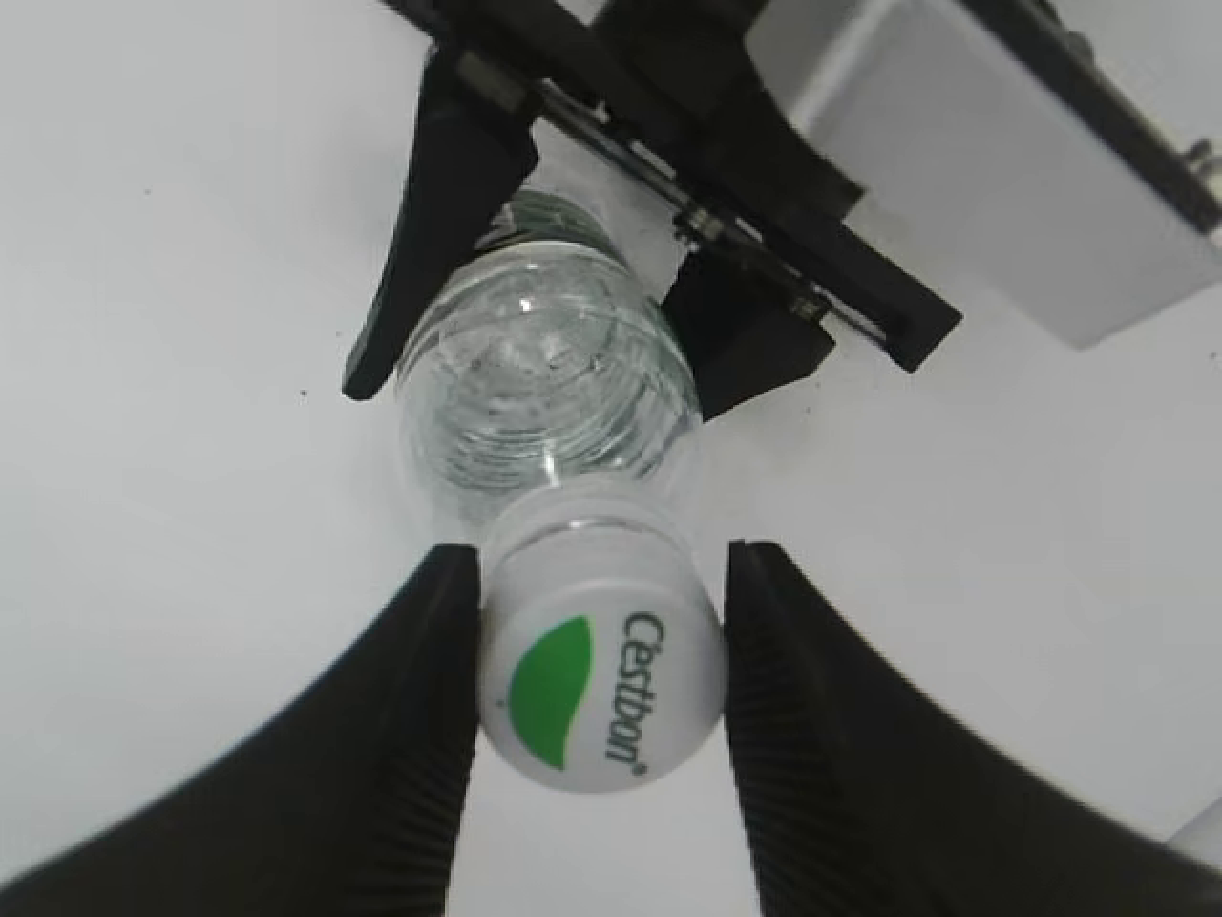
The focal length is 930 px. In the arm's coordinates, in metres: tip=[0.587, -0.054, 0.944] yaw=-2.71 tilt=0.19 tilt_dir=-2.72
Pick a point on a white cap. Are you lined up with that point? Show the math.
White cap: at (598, 682)
Going straight down, the gripper lands at: (606, 620)
Gap right in the picture: about -0.003 m
Gap up in the picture: about -0.003 m
Picture right, in the arm's axes = (cos(yaw), sin(yaw)) = (cos(-2.71), sin(-2.71)) = (-0.908, -0.418)
Picture up, in the arm's axes = (-sin(yaw), cos(yaw)) = (0.418, -0.908)
Move = gap right * picture right + gap up * picture up = -0.003 * (-0.908, -0.418) + (-0.003) * (0.418, -0.908) = (0.001, 0.004) m
Goal = tip + move = (0.587, -0.054) + (0.001, 0.004) = (0.588, -0.050) m
Length of the move = sqrt(0.001^2 + 0.004^2) = 0.004 m
Lined up (within 0.02 m)? 0.004 < 0.02, so yes
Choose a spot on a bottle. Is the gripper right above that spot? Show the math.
Bottle: at (545, 383)
Going straight down, the gripper lands at: (606, 620)
Gap right in the picture: about 0.002 m
Gap up in the picture: about 0.008 m
Picture right, in the arm's axes = (cos(yaw), sin(yaw)) = (cos(-2.71), sin(-2.71)) = (-0.908, -0.418)
Picture up, in the arm's axes = (-sin(yaw), cos(yaw)) = (0.418, -0.908)
Move = gap right * picture right + gap up * picture up = 0.002 * (-0.908, -0.418) + 0.008 * (0.418, -0.908) = (0.002, -0.008) m
Goal = tip + move = (0.587, -0.054) + (0.002, -0.008) = (0.589, -0.062) m
Length of the move = sqrt(0.002^2 + (-0.008)^2) = 0.008 m
Lined up (within 0.02 m)? 0.008 < 0.02, so yes
